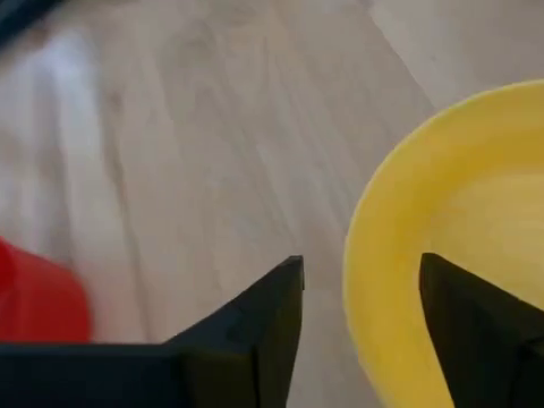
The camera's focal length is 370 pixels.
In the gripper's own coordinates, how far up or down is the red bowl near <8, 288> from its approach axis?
Down by 77 mm
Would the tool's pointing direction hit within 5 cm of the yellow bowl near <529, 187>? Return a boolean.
False
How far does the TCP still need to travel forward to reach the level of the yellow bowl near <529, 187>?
About 40 mm
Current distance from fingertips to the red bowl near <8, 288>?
About 254 mm
